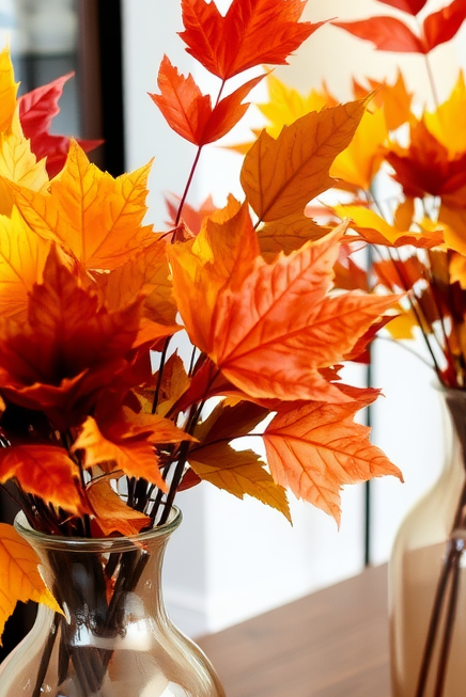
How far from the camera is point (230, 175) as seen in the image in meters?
3.09

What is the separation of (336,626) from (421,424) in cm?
238

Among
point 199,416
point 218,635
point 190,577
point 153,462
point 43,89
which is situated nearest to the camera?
point 153,462

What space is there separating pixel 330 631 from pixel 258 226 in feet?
2.50

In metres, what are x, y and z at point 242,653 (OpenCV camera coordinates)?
(0.01, 0.28, 1.31)

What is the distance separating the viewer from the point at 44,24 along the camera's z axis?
3.11 meters

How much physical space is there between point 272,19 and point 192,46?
0.12 feet

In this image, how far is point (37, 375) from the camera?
0.61 metres

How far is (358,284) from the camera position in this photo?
3.11ft

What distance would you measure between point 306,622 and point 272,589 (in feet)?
6.33

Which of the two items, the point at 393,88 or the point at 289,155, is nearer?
the point at 289,155

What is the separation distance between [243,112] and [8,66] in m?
0.11

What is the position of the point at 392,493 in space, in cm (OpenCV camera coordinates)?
(41, 37, 366)

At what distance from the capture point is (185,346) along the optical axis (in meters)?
3.29

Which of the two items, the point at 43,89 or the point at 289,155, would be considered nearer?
the point at 289,155

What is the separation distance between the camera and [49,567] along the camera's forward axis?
0.69m

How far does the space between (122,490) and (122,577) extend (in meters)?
0.05

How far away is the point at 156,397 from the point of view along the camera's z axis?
635 millimetres

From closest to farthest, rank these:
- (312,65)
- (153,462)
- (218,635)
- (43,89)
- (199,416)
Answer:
1. (153,462)
2. (199,416)
3. (43,89)
4. (218,635)
5. (312,65)

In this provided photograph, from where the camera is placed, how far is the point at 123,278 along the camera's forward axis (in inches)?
24.8

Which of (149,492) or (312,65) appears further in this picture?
(312,65)

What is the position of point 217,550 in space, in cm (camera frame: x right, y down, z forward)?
(-3, 44, 315)

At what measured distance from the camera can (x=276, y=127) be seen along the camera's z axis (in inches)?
34.5
